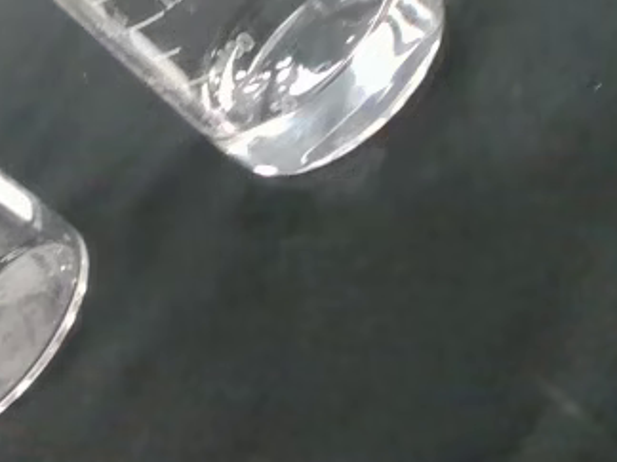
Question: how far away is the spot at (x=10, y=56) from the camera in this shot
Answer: 43.1 cm.

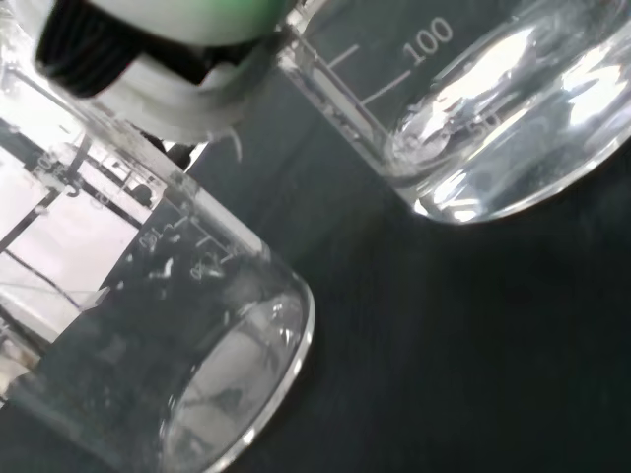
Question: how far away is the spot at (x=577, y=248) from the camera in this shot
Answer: 9.9 cm.

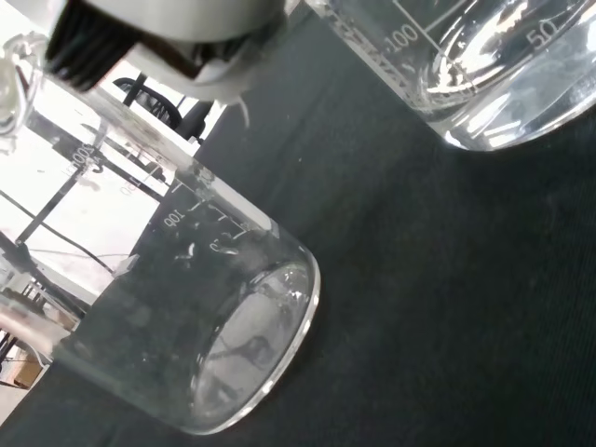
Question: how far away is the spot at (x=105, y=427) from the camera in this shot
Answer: 23.1 cm.

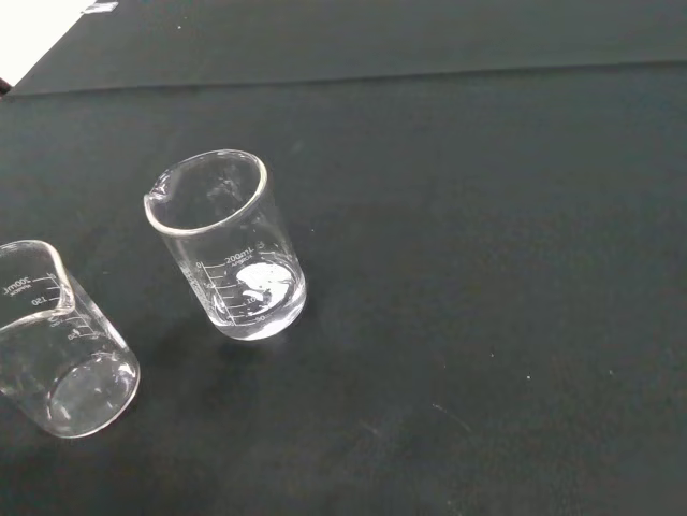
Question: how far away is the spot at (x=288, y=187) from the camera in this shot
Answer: 49.1 cm.

